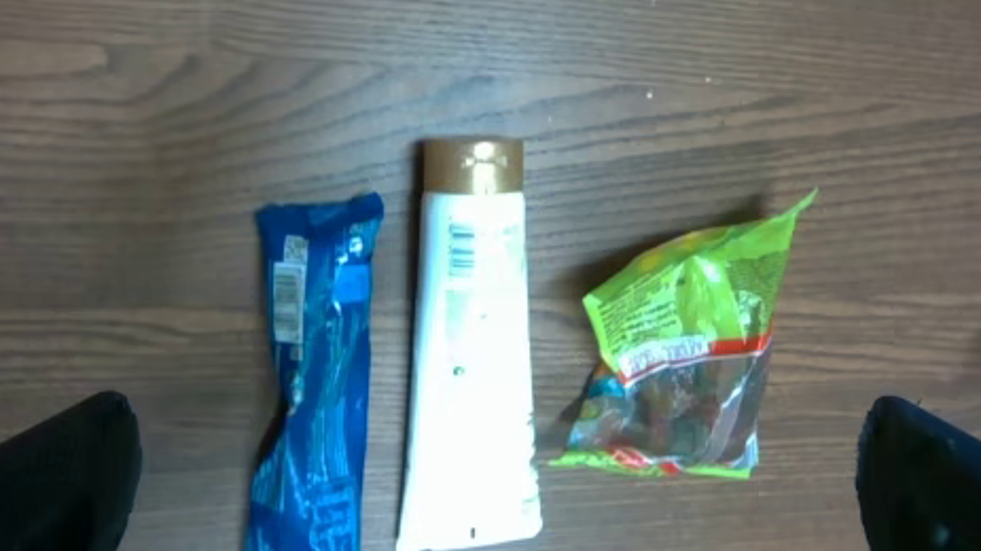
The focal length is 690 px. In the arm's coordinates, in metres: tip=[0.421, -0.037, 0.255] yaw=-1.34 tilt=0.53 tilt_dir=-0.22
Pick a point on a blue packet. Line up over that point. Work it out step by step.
Blue packet: at (314, 234)
Spot straight below the gripper: (362, 268)
Offset right in the picture ≈ -0.023 m
Offset up in the picture ≈ 0.016 m
Picture right, in the arm's axes = (cos(yaw), sin(yaw)) = (cos(-1.34), sin(-1.34)) = (0.229, -0.973)
Picture up, in the arm's axes = (-sin(yaw), cos(yaw)) = (0.973, 0.229)
Move = offset right * picture right + offset up * picture up = -0.023 * (0.229, -0.973) + 0.016 * (0.973, 0.229) = (0.010, 0.026) m
Goal = tip + move = (0.421, -0.037) + (0.010, 0.026) = (0.431, -0.011) m
Distance to move = sqrt(0.010^2 + 0.026^2) = 0.028 m
Already lined up (within 0.02 m)? 0.028 >= 0.02, so no
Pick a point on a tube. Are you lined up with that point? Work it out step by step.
Tube: at (471, 477)
Spot straight below the gripper: (362, 268)
Offset right in the picture ≈ 0.056 m
Offset up in the picture ≈ -0.107 m
Picture right, in the arm's axes = (cos(yaw), sin(yaw)) = (cos(-1.34), sin(-1.34)) = (0.229, -0.973)
Picture up, in the arm's axes = (-sin(yaw), cos(yaw)) = (0.973, 0.229)
Move = offset right * picture right + offset up * picture up = 0.056 * (0.229, -0.973) + (-0.107) * (0.973, 0.229) = (-0.091, -0.079) m
Goal = tip + move = (0.421, -0.037) + (-0.091, -0.079) = (0.330, -0.116) m
Distance to move = sqrt((-0.091)^2 + (-0.079)^2) = 0.121 m
Lined up (within 0.02 m)? 0.121 >= 0.02, so no
